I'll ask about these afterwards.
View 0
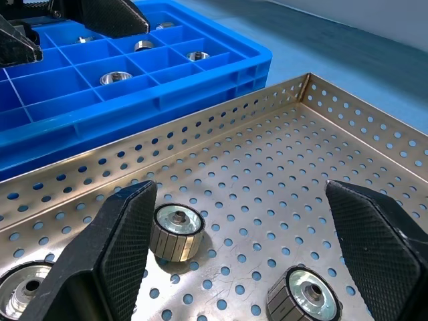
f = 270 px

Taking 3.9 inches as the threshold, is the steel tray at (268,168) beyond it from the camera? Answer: yes
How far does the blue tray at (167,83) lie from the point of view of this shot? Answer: 9.1 inches
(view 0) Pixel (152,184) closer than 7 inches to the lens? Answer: yes
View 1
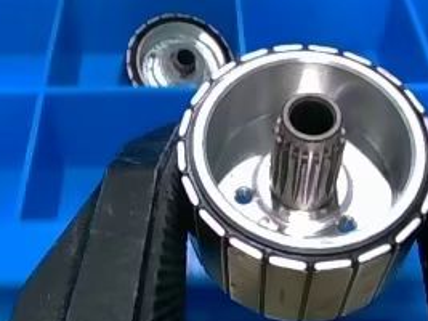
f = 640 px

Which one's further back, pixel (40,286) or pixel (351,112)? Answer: pixel (351,112)
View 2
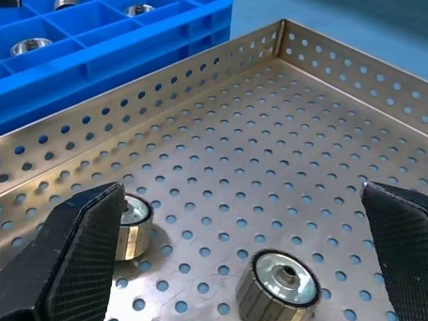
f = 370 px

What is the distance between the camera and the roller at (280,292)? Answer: 6.4 inches
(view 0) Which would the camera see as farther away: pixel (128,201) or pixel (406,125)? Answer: pixel (406,125)
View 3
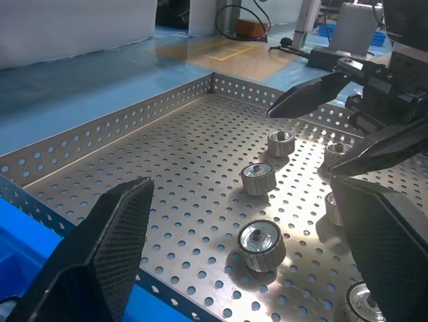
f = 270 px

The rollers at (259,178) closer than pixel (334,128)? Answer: yes
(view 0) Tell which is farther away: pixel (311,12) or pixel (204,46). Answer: pixel (311,12)
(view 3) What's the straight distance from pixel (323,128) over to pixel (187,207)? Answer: 11.5 inches
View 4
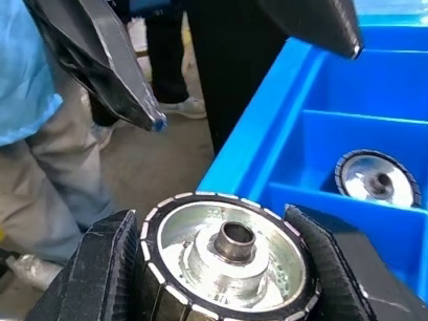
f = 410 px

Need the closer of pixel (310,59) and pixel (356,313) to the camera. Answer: pixel (356,313)
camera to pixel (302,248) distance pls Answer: 3.3 inches
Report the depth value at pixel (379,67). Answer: 8.9 inches
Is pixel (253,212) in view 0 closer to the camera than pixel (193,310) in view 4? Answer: no
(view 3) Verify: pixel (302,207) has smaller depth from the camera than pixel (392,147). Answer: no
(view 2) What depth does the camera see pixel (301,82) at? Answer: 12.8 inches
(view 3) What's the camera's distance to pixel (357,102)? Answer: 8.5 inches
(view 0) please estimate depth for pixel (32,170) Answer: 6.8 inches
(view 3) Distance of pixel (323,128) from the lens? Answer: 17.2 inches
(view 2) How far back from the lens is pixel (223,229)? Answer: 8.4 inches
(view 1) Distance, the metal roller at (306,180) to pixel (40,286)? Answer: 1.4 inches
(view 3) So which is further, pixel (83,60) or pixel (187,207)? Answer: pixel (83,60)
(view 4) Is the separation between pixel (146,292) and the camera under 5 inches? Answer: yes
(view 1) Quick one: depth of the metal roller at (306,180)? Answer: 3.2 inches
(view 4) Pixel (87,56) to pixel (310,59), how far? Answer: 5.3 inches
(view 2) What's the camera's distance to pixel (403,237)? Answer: 3.3 inches
